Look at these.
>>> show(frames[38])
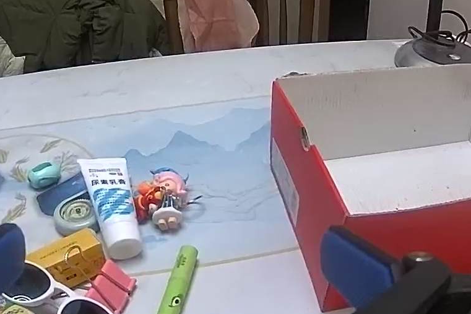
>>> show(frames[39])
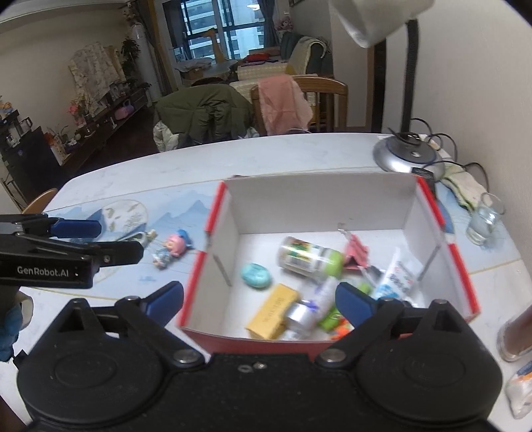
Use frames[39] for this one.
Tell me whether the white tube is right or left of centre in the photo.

right

